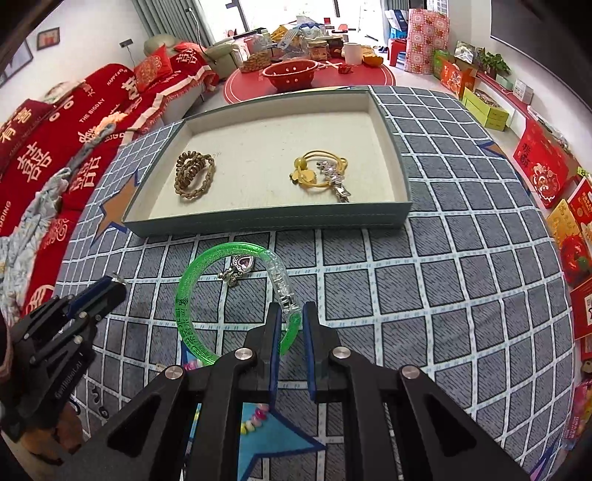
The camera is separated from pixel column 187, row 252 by 8.3 in.
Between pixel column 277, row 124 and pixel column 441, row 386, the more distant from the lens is pixel column 277, row 124.
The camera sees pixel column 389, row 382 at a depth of 2.4 in.
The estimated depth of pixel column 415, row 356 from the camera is 5.2 in.
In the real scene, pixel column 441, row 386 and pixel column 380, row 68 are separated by 39.6 in, point to point.
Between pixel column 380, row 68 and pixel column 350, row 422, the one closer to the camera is pixel column 350, row 422.
